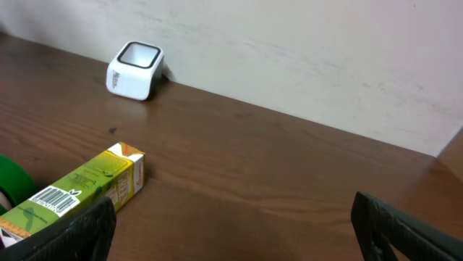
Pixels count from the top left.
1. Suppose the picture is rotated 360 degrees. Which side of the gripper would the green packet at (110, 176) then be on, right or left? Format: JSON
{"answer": "left"}
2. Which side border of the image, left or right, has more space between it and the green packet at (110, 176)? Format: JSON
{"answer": "right"}
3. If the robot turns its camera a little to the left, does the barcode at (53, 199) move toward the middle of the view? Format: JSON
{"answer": "yes"}
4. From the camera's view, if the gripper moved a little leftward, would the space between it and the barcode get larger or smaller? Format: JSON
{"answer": "smaller"}
